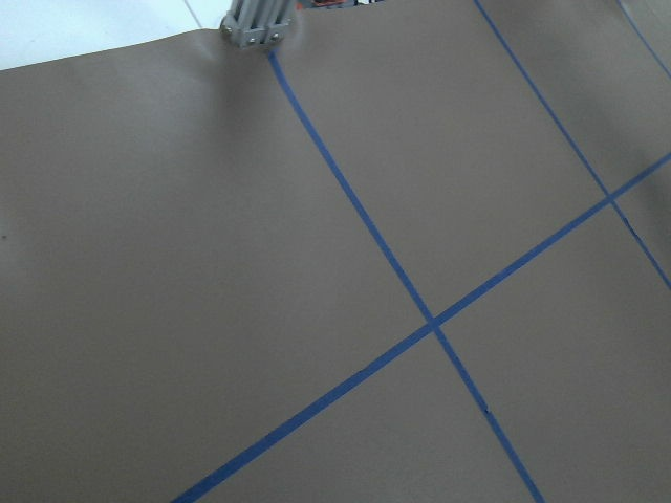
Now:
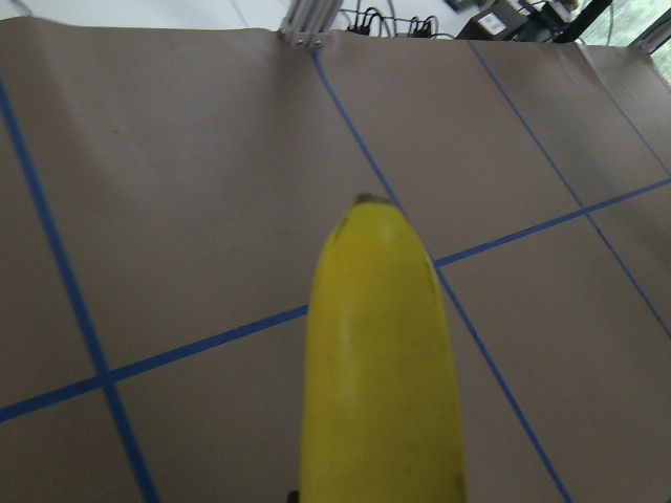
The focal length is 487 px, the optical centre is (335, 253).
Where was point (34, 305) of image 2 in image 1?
out of view
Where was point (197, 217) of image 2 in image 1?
out of view
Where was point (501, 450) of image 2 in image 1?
out of view
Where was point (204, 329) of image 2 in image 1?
out of view
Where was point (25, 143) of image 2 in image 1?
out of view
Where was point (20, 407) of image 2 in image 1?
out of view
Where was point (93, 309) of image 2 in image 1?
out of view
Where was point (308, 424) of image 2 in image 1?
out of view
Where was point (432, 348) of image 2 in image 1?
moved
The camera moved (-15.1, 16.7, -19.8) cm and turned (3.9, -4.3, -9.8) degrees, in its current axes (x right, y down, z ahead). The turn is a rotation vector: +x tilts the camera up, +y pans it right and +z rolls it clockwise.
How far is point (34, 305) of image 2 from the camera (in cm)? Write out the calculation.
In image 1: out of view, so can't triangulate
Depth ≈ 40.1 cm
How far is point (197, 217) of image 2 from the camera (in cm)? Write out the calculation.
In image 1: out of view, so can't triangulate
Depth ≈ 50.4 cm
